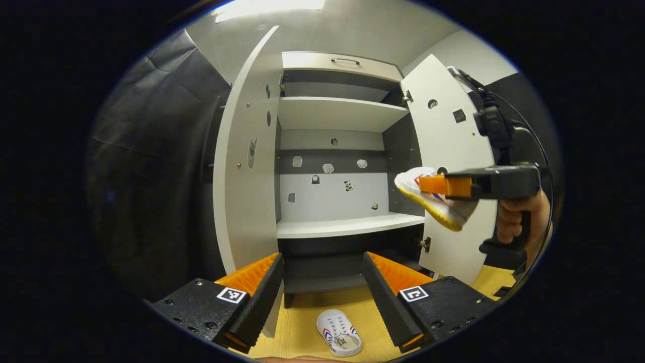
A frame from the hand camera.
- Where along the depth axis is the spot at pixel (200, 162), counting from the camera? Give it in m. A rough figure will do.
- Around 0.65 meters
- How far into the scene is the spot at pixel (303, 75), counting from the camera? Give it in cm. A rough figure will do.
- Around 50 centimeters
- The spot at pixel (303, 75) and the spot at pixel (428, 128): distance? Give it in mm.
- Around 519 millimeters
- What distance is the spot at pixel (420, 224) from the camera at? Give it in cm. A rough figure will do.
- Around 48 centimeters
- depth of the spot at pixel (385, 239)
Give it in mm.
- Around 710 millimeters
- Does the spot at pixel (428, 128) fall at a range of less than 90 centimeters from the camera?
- Yes
